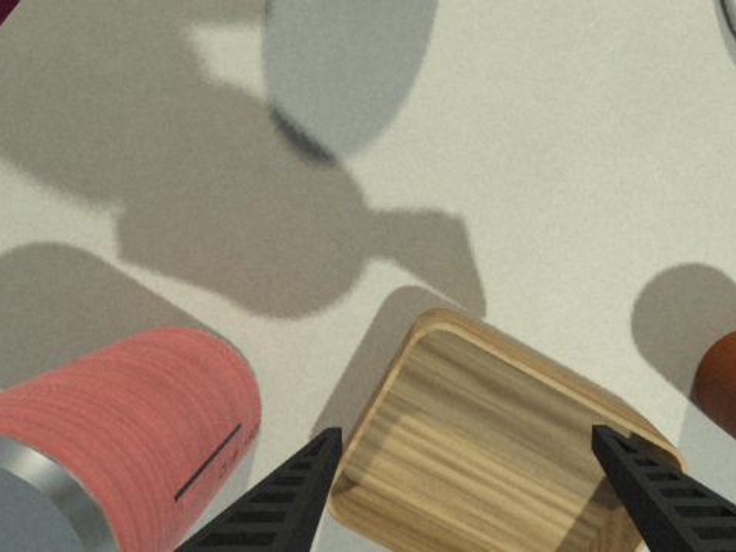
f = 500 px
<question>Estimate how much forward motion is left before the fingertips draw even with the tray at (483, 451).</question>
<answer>7.2 cm</answer>
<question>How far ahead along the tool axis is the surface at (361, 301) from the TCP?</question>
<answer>7.5 cm</answer>
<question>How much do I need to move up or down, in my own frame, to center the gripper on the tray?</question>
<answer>4.2 cm down</answer>
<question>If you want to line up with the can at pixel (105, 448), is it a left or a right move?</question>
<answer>left</answer>
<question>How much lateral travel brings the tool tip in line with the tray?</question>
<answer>1.3 cm right</answer>
